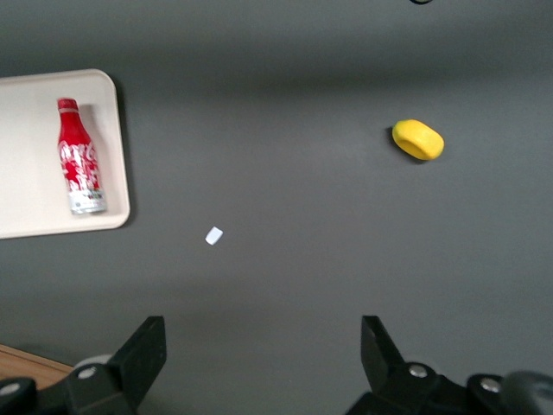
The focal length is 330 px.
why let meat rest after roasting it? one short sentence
Resting helps the meat hold onto its juices when you cut it.

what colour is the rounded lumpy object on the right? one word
Yellow

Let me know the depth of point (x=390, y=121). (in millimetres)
569 mm.

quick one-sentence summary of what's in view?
A grey surface with a red and white bottle on a cream tray at left, a small white piece near the middle, a yellow lumpy object at right, a bit of wood at the lower left and black gripper fingers along the bottom.

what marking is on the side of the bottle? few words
white lettering and red-and-white graphics

